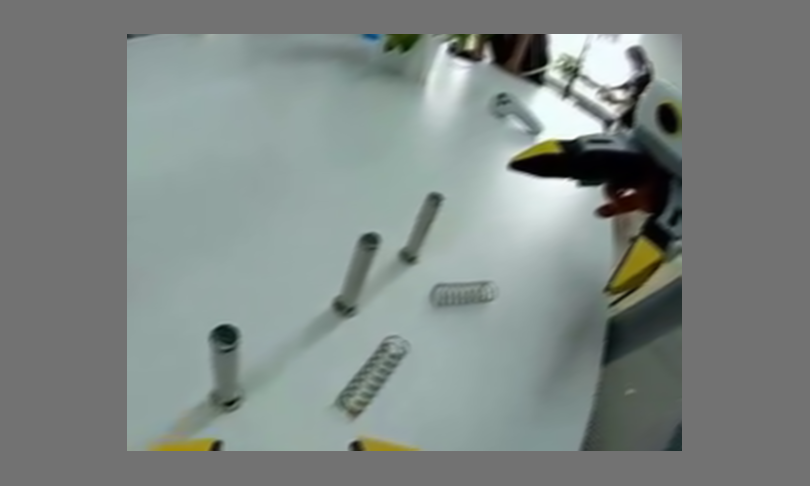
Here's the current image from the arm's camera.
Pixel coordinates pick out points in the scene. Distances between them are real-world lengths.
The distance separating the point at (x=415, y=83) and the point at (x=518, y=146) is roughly 28.5 centimetres.
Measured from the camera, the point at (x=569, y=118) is 117.4 centimetres away.
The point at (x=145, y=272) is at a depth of 19.4 centimetres.
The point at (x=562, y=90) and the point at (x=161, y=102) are 283.6 centimetres apart.
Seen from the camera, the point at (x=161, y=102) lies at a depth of 40.0 centimetres.
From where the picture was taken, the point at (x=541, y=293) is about 31.5 centimetres away.
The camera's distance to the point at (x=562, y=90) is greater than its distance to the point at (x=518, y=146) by 189.2 centimetres.
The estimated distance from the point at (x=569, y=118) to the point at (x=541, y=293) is 109.6 centimetres.
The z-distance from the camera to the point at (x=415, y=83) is 77.3 centimetres.
